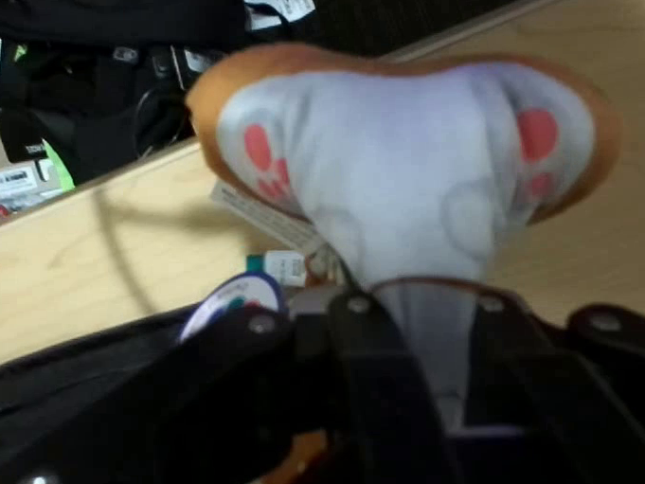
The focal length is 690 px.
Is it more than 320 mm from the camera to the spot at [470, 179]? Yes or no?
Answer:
no
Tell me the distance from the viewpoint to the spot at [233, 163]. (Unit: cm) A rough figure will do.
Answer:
approximately 17 cm
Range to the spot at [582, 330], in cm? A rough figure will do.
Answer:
approximately 13 cm
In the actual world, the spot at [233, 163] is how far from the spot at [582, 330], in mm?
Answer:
approximately 89 mm
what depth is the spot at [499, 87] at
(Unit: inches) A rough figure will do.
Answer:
approximately 6 in
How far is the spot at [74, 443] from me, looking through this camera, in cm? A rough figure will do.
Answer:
approximately 9 cm
